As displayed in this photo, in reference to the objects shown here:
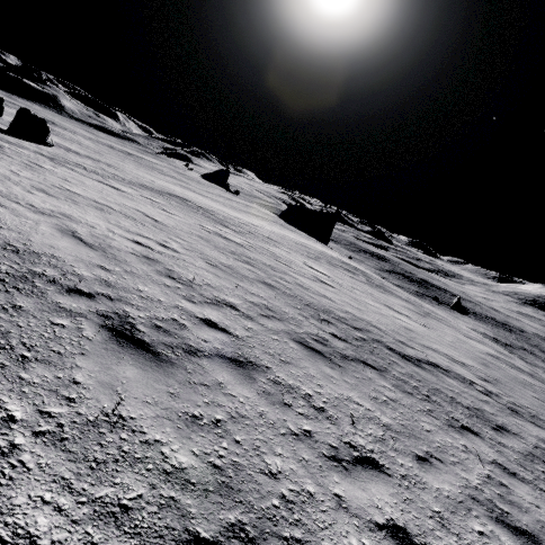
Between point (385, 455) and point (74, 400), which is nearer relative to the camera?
point (74, 400)

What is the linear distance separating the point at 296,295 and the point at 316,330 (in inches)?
104

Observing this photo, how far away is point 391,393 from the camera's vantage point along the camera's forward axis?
7.61m

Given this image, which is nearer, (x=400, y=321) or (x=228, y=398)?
(x=228, y=398)

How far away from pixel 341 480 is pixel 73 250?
6.14 m

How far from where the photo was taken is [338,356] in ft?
26.8

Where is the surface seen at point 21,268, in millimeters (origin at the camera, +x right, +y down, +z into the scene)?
(-3917, -59, 5313)

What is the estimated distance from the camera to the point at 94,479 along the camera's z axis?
2778mm

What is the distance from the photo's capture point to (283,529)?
322cm

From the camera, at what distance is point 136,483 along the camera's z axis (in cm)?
293

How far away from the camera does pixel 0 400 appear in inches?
119

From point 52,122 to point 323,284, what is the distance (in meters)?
78.2

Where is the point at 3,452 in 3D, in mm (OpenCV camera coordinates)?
(-2065, 1381, 2611)

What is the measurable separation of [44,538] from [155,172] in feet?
193

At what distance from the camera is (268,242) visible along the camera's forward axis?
72.5ft

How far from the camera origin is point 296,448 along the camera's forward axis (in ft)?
14.3

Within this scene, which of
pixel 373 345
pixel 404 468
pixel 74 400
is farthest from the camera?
pixel 373 345

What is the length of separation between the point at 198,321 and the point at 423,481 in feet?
13.5

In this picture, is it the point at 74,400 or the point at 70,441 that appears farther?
the point at 74,400

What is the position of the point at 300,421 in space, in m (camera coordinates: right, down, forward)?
(0.36, 2.03, 4.95)

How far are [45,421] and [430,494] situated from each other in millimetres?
4682

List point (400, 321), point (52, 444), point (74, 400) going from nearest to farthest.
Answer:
point (52, 444)
point (74, 400)
point (400, 321)

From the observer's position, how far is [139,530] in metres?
2.59
